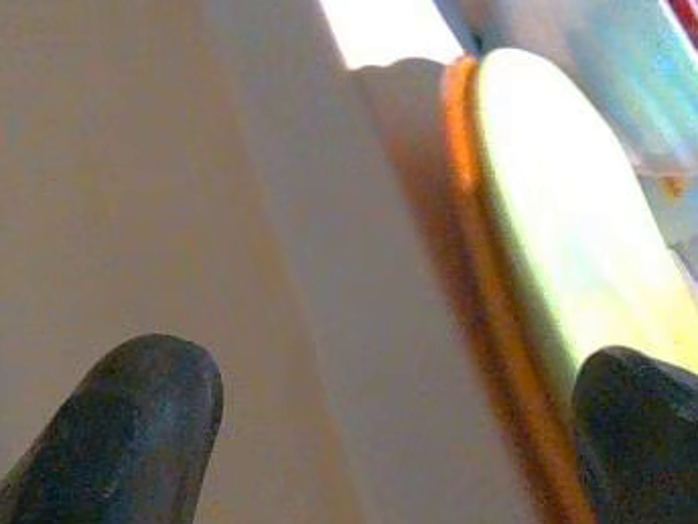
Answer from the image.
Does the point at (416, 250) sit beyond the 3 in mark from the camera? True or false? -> True.
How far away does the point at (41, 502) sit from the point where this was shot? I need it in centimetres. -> Roughly 6.3 cm.
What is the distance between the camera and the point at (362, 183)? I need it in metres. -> Roughly 0.186 m.
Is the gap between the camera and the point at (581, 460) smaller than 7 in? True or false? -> True.
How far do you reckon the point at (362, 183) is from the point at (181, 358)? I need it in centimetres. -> Roughly 10.2 cm.
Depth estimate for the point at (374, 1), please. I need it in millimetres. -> Roughly 227 mm.
